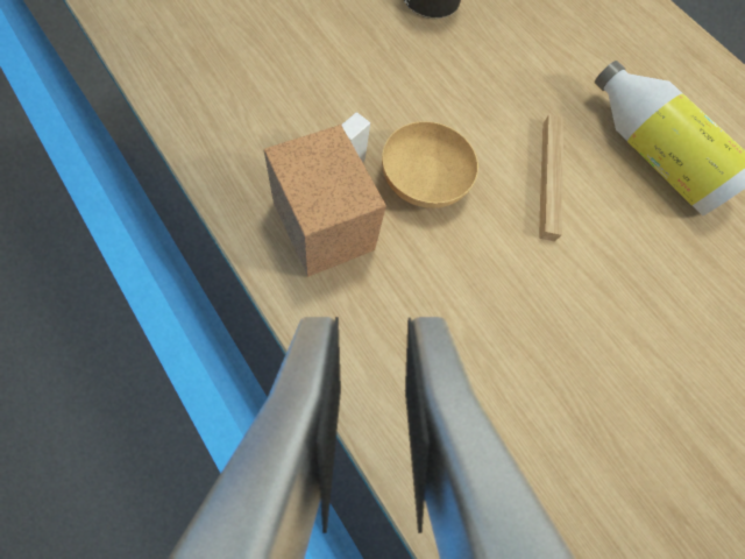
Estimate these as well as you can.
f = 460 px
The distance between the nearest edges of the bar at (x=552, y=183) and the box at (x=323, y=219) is 16.8 cm.
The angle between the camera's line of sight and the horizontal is 67 degrees.
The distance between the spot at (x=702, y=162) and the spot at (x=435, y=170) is 26.1 cm.
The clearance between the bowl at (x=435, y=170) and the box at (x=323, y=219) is 3.6 cm.
